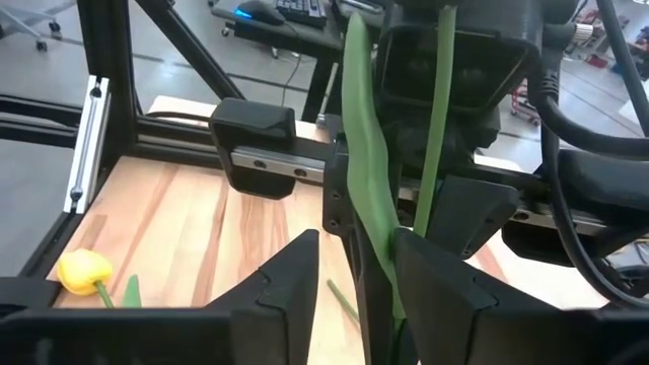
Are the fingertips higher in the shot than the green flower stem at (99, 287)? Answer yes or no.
Yes
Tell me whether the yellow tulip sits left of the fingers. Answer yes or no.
Yes
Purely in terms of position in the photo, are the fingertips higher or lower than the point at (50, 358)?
Higher
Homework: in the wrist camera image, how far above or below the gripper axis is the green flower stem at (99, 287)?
Down 126 mm
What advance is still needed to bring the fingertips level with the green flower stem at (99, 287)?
Roughly 135 mm
